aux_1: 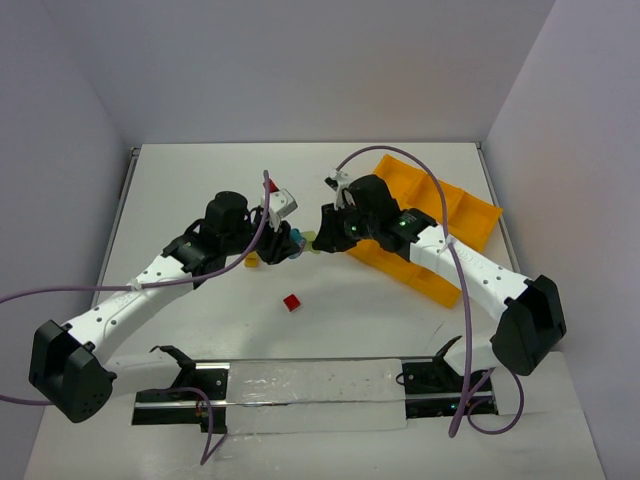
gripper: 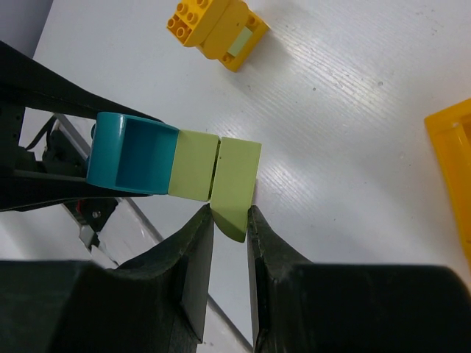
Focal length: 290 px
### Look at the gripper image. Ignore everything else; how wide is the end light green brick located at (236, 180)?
Approximately 1.9 centimetres.

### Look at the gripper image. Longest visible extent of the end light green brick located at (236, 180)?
Approximately 4.3 centimetres.

